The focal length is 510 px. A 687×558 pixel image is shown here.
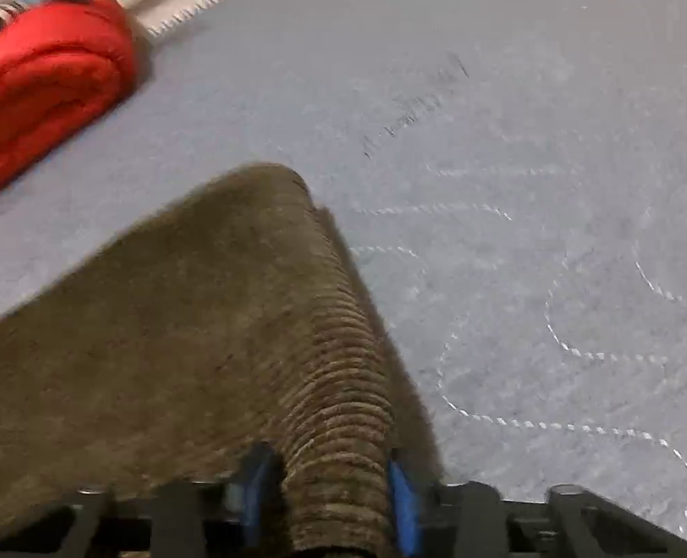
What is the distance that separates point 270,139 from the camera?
1.367ft

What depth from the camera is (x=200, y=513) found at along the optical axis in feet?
0.26

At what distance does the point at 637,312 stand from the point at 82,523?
0.20m

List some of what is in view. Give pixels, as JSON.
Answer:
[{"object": "pants", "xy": [172, 345]}]

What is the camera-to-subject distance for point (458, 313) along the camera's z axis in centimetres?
22.1

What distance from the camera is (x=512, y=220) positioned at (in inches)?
9.69

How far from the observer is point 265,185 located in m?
0.23

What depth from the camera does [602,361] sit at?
177 mm

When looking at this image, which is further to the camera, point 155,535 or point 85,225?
point 85,225

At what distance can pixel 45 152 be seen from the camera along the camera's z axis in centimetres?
80.6

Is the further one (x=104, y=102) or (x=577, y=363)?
(x=104, y=102)

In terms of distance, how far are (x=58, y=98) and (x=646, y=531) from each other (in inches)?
35.57

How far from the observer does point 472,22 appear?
0.45 meters

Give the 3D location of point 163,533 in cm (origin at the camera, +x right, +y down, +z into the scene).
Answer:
(-2.9, 4.0, 7.1)

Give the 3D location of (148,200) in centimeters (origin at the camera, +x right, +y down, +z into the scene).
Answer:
(-17.6, -7.4, 43.9)

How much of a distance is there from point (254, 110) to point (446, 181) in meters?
0.27

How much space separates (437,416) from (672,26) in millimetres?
395
